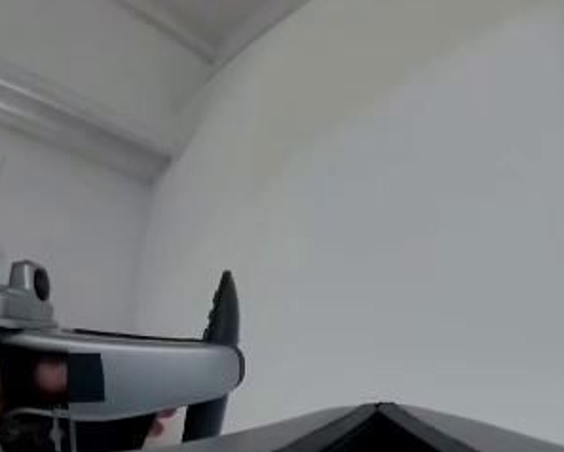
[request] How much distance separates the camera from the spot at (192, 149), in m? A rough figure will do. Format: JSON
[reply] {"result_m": 1.50}
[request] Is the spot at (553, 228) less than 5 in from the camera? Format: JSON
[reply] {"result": false}
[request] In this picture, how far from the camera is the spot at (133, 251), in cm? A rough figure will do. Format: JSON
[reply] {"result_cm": 183}
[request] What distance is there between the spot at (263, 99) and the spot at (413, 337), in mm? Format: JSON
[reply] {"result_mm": 986}
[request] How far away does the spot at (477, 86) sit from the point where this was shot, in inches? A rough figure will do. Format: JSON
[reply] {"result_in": 18}
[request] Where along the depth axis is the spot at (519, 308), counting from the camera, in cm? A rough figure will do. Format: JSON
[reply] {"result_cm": 30}
